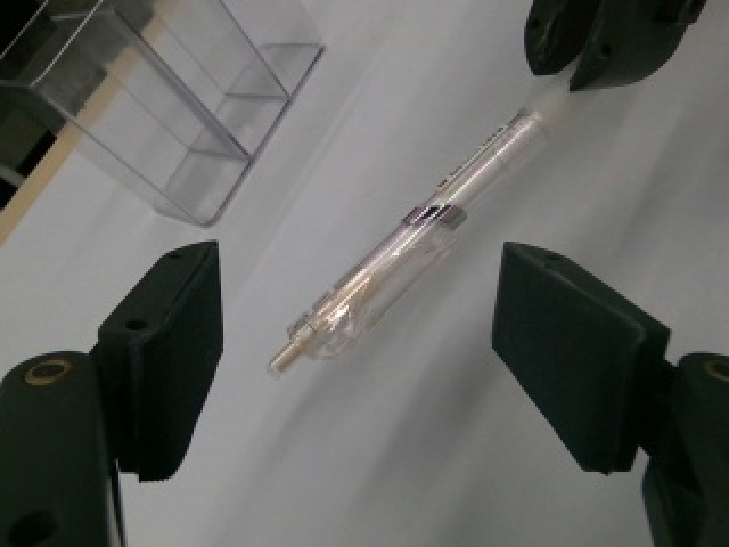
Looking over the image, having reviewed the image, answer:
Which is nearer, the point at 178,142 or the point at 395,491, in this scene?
the point at 395,491

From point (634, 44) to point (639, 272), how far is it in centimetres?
6.9

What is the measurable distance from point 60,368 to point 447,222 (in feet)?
0.318

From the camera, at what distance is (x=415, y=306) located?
0.602ft

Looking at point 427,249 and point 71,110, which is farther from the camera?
point 71,110

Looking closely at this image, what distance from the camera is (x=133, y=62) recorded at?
195 millimetres

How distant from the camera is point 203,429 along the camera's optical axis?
0.198 m

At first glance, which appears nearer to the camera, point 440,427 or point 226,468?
point 440,427

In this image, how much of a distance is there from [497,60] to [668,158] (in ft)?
0.285

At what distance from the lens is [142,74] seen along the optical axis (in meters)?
0.199

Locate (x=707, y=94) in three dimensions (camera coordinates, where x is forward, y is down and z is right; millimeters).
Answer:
(176, -61, 116)

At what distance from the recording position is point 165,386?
0.075 meters

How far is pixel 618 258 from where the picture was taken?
0.162 m

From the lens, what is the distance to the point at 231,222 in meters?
0.249

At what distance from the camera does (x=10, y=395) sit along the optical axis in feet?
0.206

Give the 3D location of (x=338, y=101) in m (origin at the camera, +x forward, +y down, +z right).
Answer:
(0.256, -0.089, -0.014)

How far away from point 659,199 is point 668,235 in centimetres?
1.4

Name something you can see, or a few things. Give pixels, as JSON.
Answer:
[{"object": "clear pen", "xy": [415, 245]}]
